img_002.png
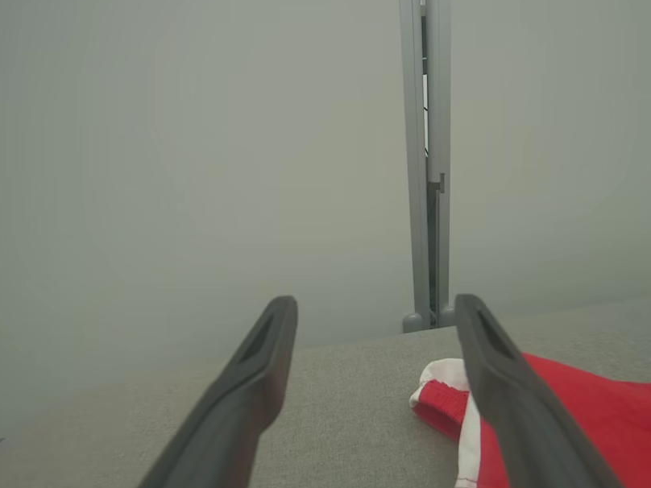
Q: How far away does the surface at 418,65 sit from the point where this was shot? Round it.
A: 62 centimeters.
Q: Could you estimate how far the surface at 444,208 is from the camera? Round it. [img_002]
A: 70 centimeters.
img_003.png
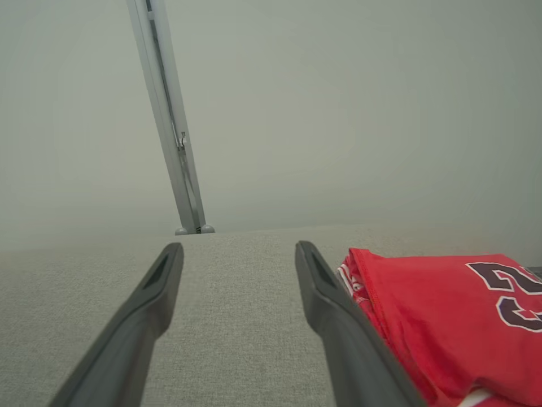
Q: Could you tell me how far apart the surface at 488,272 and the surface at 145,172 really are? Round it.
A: 71 centimeters.
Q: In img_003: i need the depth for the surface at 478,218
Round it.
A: 76 centimeters.
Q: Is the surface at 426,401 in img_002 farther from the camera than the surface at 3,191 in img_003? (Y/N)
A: N.
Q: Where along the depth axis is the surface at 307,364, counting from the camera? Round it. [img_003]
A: 24 centimeters.
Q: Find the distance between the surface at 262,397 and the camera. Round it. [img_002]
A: 8 centimeters.
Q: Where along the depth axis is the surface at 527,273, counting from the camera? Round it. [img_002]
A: 73 centimeters.
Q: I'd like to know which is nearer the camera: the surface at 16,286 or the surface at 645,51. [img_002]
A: The surface at 645,51.
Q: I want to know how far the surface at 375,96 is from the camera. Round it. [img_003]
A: 65 centimeters.
